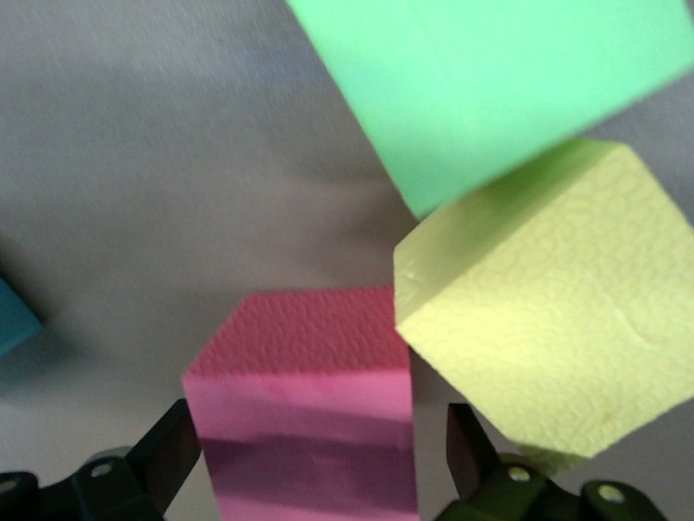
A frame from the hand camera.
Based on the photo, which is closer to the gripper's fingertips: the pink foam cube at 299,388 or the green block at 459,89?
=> the pink foam cube
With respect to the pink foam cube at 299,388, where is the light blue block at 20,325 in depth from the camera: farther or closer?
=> farther
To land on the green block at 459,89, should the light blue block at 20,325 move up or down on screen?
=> up
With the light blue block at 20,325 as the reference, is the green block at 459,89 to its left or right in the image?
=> right
